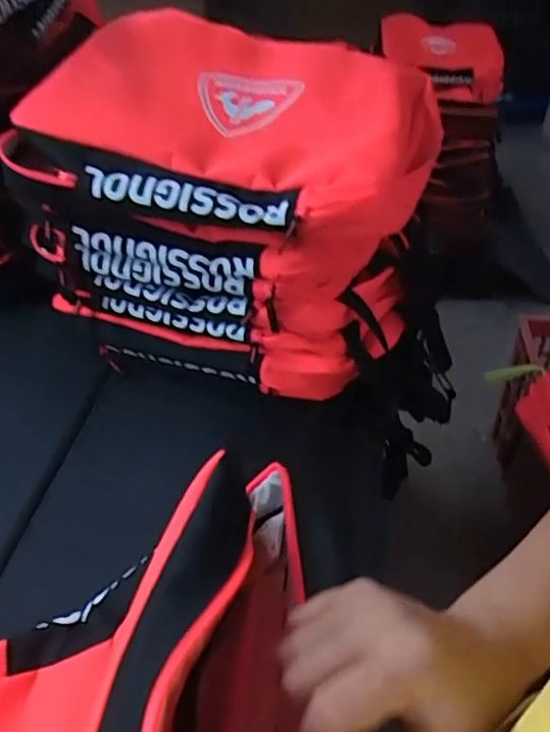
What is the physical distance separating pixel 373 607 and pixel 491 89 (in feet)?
8.997

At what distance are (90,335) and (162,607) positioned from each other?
485 millimetres

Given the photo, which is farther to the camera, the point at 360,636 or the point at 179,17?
the point at 179,17

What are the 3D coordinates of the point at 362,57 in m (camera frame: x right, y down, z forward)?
(0.127, -0.434, 0.917)

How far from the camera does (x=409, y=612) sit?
263 mm

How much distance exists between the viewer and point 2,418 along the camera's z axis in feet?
2.757

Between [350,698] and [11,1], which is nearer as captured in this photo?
[350,698]

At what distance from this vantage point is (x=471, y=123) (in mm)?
2470

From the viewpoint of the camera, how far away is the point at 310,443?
86.9cm

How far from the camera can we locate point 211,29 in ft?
3.072

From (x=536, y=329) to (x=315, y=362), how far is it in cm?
104.1

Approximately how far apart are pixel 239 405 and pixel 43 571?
32.7 cm

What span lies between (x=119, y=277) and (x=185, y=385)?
167 millimetres

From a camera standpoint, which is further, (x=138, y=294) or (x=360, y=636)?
(x=138, y=294)

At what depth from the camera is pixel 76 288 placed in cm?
89.1

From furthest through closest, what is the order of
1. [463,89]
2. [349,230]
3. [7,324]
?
[463,89] → [7,324] → [349,230]

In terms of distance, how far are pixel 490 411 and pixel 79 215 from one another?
1.539 m

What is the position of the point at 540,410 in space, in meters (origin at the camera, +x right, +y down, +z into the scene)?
(0.545, 0.092, 1.215)

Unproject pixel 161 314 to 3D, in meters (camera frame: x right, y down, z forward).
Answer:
(-0.154, -0.068, 0.853)

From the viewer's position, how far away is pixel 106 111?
2.770 ft

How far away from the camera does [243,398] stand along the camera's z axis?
85.2 centimetres

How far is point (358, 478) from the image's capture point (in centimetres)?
86.9

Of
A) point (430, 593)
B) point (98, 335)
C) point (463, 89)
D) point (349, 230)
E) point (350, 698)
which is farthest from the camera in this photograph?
point (463, 89)
